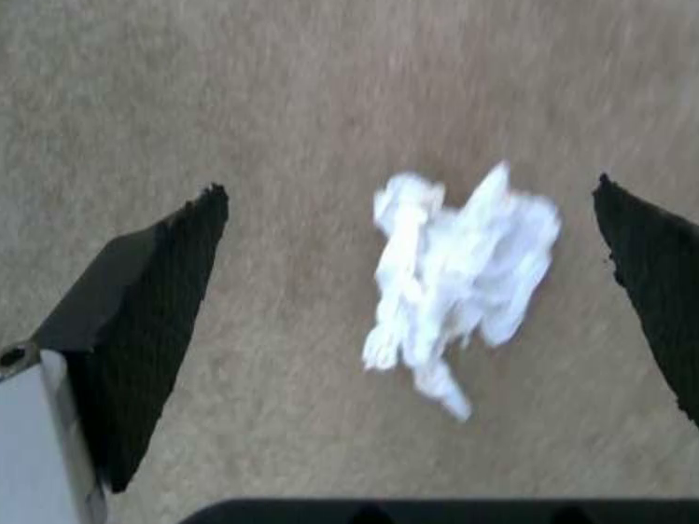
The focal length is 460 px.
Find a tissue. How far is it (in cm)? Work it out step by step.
Location: (455, 278)
Edges: (384, 237), (524, 313)
Size in pixels = √((524 − 384)² + (313 − 237)²) = 159 px
Real size ≈ 7.2 cm
Distance = focal length × real size ÷ size in pixels = 460 × 7.2 ÷ 159 = 20.8 cm
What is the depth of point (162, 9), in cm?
26.5
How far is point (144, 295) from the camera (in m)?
0.083
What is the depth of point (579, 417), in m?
0.211
